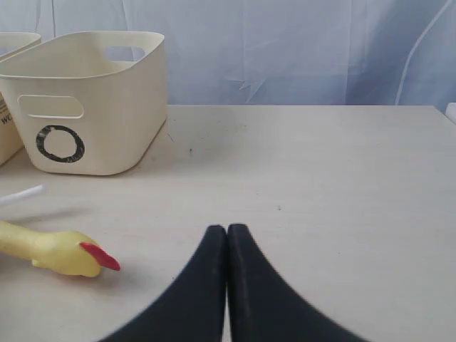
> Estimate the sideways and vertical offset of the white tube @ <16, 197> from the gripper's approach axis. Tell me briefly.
Go 23.7cm to the left and 11.4cm down.
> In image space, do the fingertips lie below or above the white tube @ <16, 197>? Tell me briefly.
The fingertips appear below the white tube @ <16, 197> in the image.
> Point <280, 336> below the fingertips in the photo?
Yes.
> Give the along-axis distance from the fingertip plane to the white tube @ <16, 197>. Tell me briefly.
Still 26.5cm.
